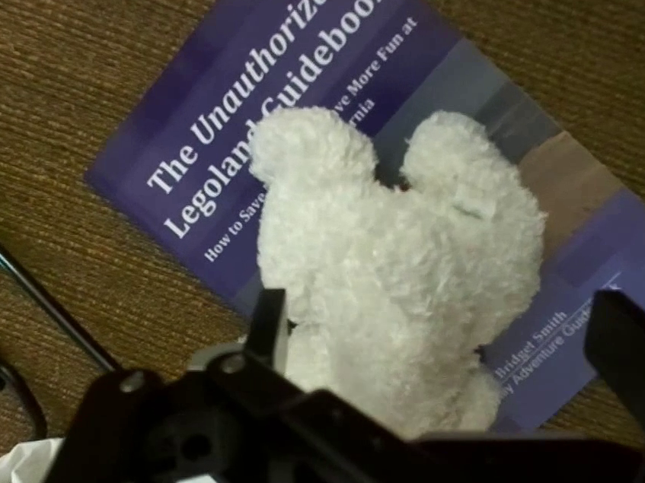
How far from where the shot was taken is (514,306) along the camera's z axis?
0.660 feet

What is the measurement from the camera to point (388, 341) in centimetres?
18.7

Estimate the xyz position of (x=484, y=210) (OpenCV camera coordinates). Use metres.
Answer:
(0.056, -0.011, 0.193)

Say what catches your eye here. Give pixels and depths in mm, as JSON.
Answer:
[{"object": "book", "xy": [425, 84], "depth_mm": 236}, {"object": "white fluffy toy", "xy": [394, 266], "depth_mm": 183}]

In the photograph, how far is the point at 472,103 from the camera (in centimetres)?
23.6

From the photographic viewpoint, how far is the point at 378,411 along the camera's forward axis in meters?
0.20

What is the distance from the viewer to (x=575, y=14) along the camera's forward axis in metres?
0.23

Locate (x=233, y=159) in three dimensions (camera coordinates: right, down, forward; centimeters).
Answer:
(-3.9, -3.6, 24.8)

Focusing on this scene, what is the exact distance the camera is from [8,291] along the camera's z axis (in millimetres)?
274

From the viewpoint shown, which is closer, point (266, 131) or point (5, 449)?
point (266, 131)

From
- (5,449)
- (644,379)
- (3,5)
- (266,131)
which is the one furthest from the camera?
(5,449)

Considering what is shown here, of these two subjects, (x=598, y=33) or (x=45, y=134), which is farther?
(x=45, y=134)

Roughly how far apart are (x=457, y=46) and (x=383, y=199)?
85 mm

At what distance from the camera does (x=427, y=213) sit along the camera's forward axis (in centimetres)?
19.0

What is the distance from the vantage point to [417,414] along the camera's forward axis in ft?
0.68

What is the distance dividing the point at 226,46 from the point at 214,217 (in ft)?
0.24

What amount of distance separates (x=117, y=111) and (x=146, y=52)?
0.03 meters

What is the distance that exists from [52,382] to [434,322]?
0.20 meters
